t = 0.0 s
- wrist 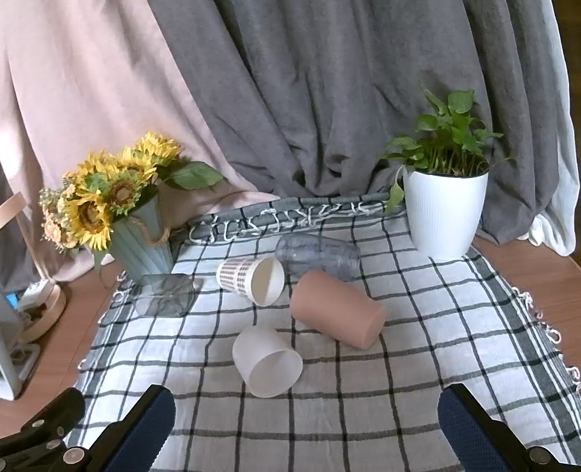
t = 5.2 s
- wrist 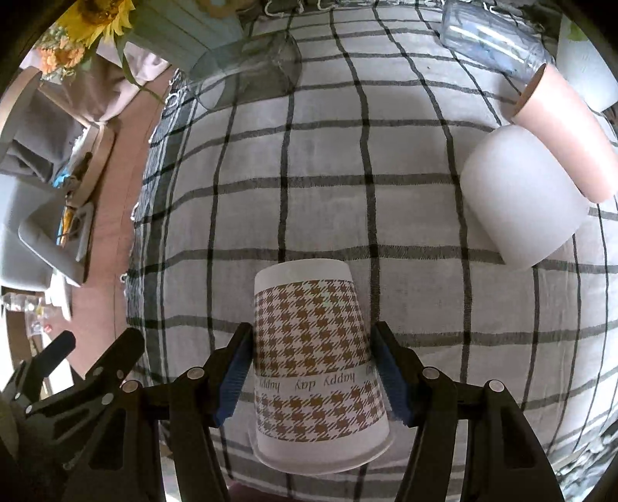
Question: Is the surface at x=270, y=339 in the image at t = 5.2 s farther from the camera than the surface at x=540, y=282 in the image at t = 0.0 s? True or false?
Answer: false

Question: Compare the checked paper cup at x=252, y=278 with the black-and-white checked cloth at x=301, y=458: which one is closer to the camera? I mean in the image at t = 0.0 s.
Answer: the black-and-white checked cloth

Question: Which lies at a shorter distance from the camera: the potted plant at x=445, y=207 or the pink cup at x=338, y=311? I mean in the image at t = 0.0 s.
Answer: the pink cup

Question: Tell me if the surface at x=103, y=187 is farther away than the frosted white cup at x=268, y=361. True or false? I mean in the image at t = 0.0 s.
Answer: true

